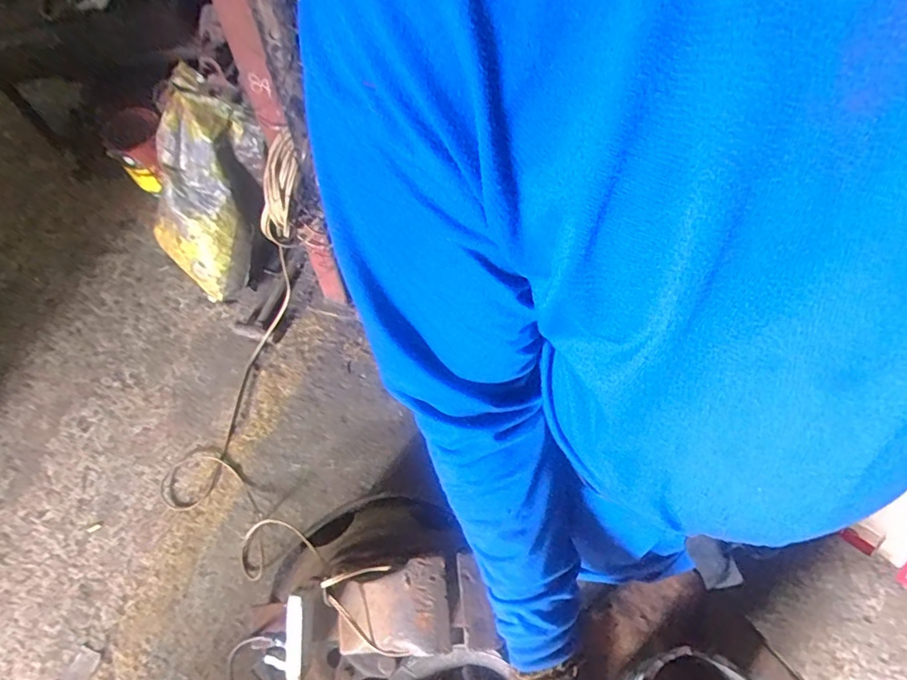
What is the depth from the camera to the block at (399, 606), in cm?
80.7
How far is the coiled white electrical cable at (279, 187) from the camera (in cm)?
109.3
